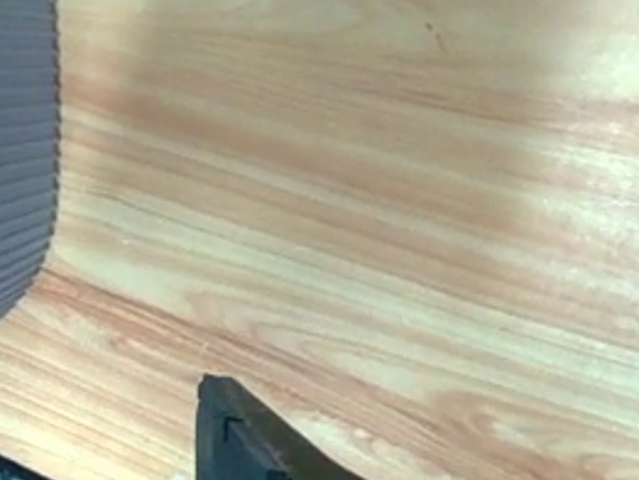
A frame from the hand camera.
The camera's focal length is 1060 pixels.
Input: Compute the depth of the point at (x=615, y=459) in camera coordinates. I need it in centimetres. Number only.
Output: 30.2
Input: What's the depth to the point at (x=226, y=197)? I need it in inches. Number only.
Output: 12.2
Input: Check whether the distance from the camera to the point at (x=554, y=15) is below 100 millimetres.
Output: No.
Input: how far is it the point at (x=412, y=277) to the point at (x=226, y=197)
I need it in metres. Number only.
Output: 0.057
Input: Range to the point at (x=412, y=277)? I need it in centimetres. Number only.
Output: 30.5
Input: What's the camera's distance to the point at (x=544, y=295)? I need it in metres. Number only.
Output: 0.299
